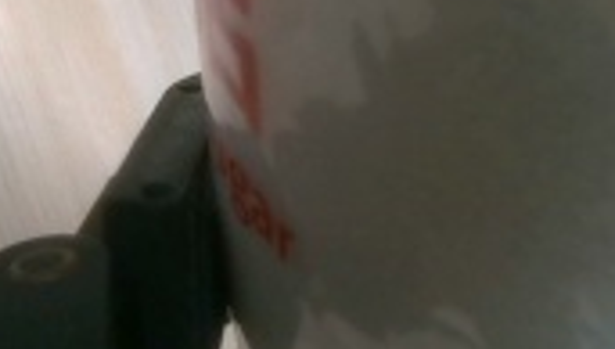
Depth comparison of the spot at (16, 12) and the spot at (181, 52): the farther is the spot at (181, 52).
Between the spot at (181, 52) and the spot at (106, 127), the distance is 4 cm.
The spot at (5, 95) appears at a camera distance of 18 cm.
The spot at (55, 160) lies at a distance from the spot at (1, 239) of about 2 cm.
Checking the spot at (106, 127) against the spot at (1, 239), the farther from the camera turns out to be the spot at (106, 127).
Of the spot at (55, 160) and the spot at (66, 311), the lower depth value goes to the spot at (66, 311).
